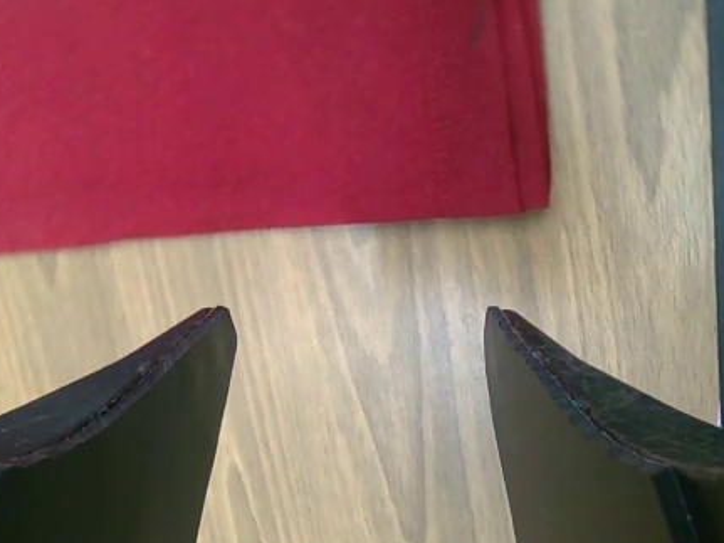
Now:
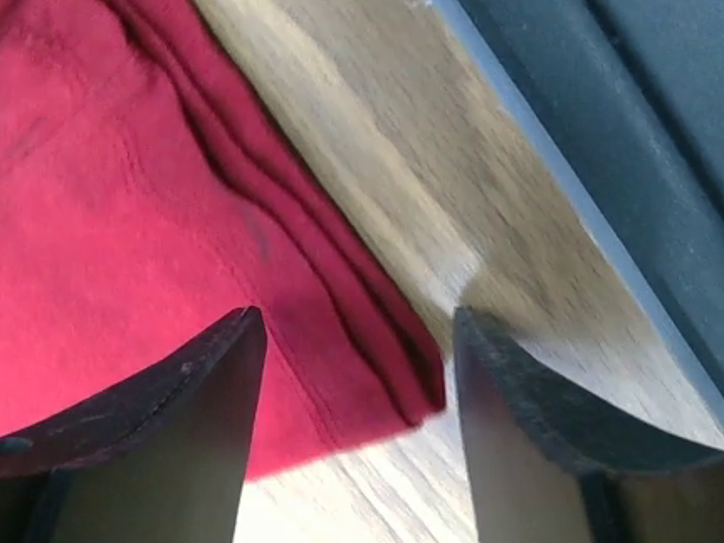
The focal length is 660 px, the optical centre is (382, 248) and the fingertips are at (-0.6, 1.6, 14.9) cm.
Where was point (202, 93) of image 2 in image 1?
out of view
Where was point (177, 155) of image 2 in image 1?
out of view
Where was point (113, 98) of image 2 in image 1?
out of view
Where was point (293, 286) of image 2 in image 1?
[479, 73]
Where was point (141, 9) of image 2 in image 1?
out of view
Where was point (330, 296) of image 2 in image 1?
[505, 91]
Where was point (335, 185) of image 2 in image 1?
[553, 24]
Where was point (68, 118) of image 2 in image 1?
out of view
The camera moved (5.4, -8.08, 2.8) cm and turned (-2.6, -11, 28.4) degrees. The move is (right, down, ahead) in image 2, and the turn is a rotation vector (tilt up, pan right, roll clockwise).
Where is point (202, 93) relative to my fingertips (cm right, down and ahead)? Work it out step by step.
Match in image 1: out of view, so can't triangulate
Depth by eye ~ 14.5 cm
Right of the camera = (x - centre x) * depth / focal length = (202 - 382) * 14.5 / 660 = -4.0 cm
Down from the camera = (y - centre y) * depth / focal length = (93 - 248) * 14.5 / 660 = -3.4 cm
Offset = (right, down, depth) - fingertips = (-4.0, -3.4, 14.5) - (-0.6, 1.6, 14.9) = (-3.4, -5.0, -0.4) cm
Is that point where the fingertips would close? no
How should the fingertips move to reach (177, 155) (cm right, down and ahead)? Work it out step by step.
Match in image 1: out of view, so can't triangulate
Depth by eye ~ 15.1 cm
Right of the camera = (x - centre x) * depth / focal length = (177 - 382) * 15.1 / 660 = -4.7 cm
Down from the camera = (y - centre y) * depth / focal length = (155 - 248) * 15.1 / 660 = -2.1 cm
Offset = (right, down, depth) - fingertips = (-4.7, -2.1, 15.1) - (-0.6, 1.6, 14.9) = (-4.1, -3.7, 0.2) cm
Is that point where the fingertips would close? no
